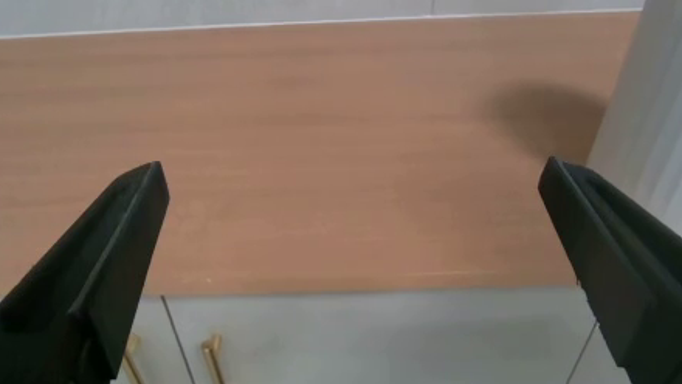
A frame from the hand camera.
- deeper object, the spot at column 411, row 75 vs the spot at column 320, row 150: the spot at column 411, row 75
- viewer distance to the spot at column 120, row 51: 78.7 centimeters
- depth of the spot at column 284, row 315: 45.0 centimeters
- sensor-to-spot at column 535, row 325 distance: 47.9 centimeters
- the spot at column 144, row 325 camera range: 45.3 centimeters
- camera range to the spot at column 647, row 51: 39.5 centimeters
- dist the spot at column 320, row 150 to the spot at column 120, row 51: 44.3 centimeters
